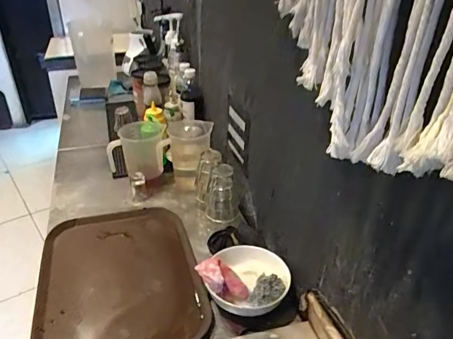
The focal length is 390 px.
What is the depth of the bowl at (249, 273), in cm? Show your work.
Endpoints: (205, 283), (291, 283)
Physical size: about 15.4 cm
Apparent size = 291 - 205 = 86 px
Depth = focal length * physical size / apparent size = 390 * 15.4 / 86 = 69.8 cm
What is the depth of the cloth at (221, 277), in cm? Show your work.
Endpoints: (202, 261), (242, 301)
Physical size: about 10.0 cm
Apparent size = sqrt((242 - 202)^2 + (301 - 261)^2) = 57 px
Depth = focal length * physical size / apparent size = 390 * 10.0 / 57 = 68.4 cm
